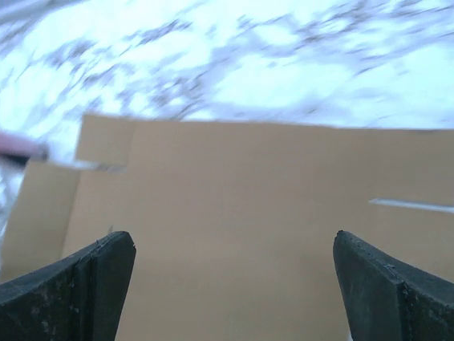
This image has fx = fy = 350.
Measure the gap from the fingertips to the cardboard at (x=233, y=196).
17.2 cm in a straight line.
